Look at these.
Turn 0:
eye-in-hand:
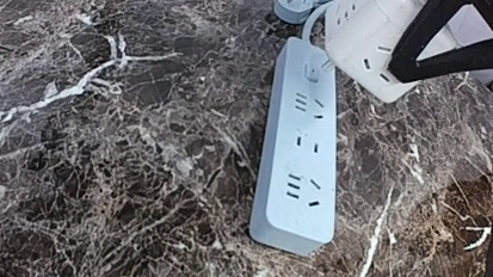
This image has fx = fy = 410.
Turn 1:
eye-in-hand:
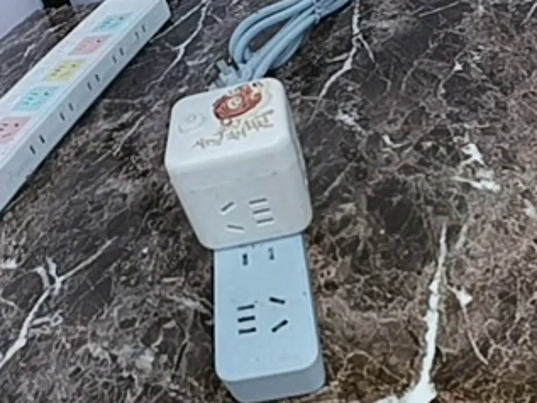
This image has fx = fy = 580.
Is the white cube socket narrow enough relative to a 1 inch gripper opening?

No

